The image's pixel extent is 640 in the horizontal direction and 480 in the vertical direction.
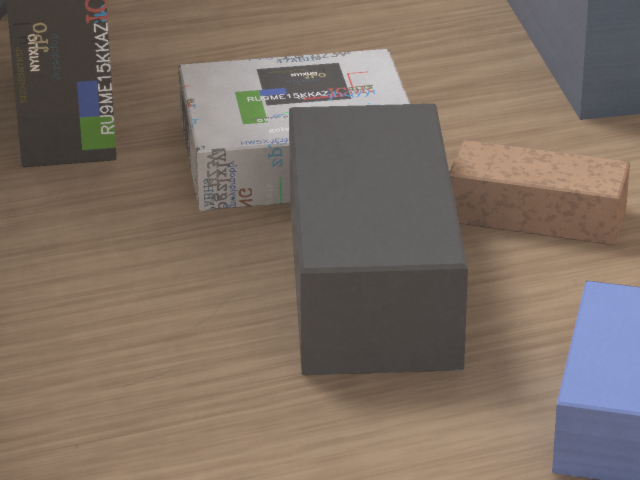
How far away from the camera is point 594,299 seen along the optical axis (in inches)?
27.47

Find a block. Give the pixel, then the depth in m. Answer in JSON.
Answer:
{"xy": [375, 241], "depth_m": 0.701}

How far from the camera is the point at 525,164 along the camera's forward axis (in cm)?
78.6

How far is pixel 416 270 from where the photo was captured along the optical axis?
688mm

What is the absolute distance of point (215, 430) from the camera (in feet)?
2.248

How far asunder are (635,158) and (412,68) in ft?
0.377

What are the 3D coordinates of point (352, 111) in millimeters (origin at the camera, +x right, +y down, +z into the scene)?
(12, -47, 777)

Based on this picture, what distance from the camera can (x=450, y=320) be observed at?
0.700 meters

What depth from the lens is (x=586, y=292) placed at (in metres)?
0.701

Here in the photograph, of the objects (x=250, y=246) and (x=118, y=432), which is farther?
(x=250, y=246)

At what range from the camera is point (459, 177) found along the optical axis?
0.780 m

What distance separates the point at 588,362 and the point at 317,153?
13.8 centimetres

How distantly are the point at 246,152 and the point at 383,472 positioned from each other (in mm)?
169

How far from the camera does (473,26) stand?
0.931m

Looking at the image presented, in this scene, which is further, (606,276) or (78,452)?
(606,276)

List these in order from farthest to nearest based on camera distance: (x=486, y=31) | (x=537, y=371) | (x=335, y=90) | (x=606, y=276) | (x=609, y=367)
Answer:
(x=486, y=31) → (x=335, y=90) → (x=606, y=276) → (x=537, y=371) → (x=609, y=367)

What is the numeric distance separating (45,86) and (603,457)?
0.278 metres

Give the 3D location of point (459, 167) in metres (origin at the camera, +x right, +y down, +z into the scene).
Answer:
(0.052, -0.027, 0.785)
